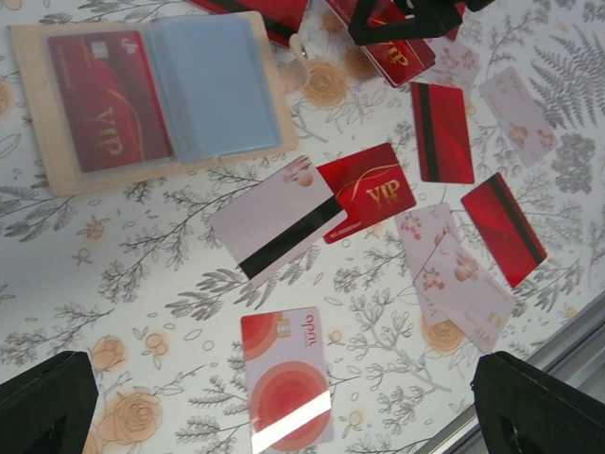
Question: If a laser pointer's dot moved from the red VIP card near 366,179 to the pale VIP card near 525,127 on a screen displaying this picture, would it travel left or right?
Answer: Right

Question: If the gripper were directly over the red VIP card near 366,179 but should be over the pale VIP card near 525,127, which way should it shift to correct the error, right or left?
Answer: Right

